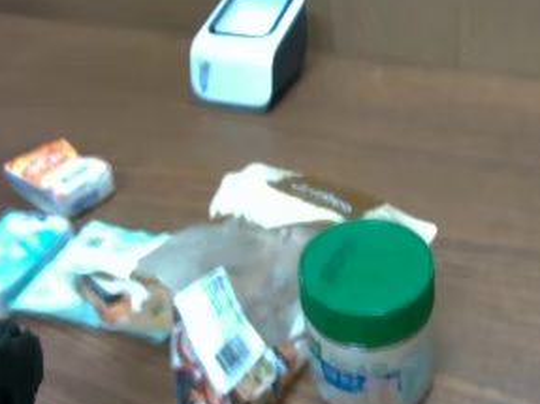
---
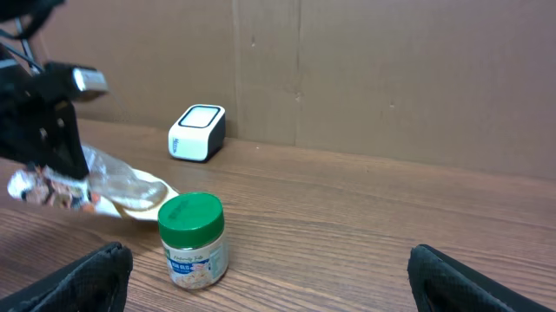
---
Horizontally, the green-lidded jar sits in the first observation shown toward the right.
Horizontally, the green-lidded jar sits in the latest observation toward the left.
